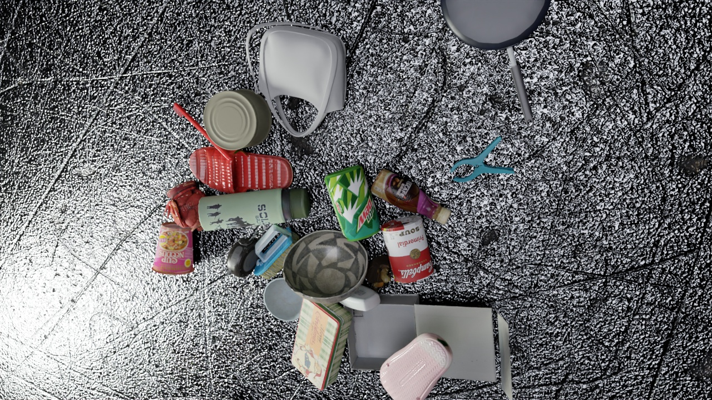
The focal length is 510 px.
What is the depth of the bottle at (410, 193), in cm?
103.9
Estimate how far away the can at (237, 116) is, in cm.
109.6
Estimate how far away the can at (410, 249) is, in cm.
105.1
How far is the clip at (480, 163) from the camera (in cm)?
100.4
